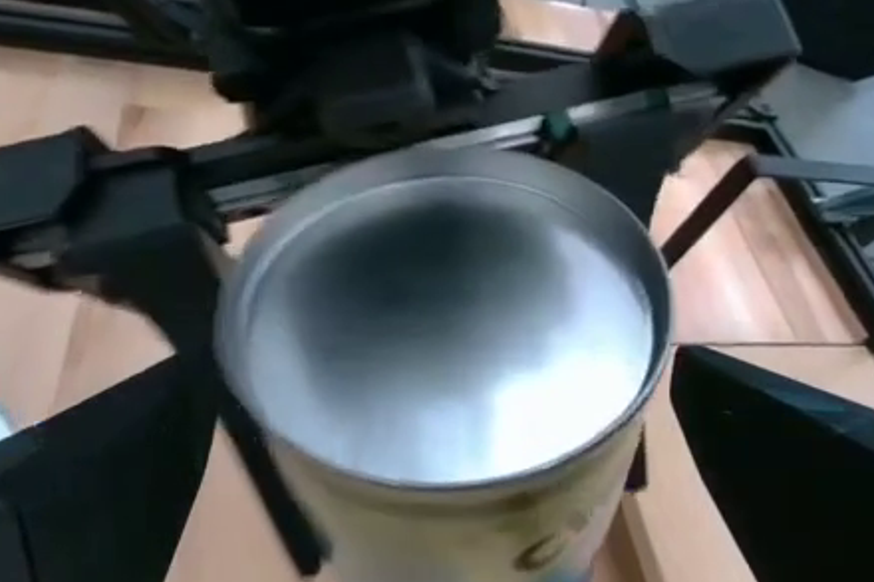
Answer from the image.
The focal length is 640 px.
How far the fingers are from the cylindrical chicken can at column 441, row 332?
2.1 centimeters

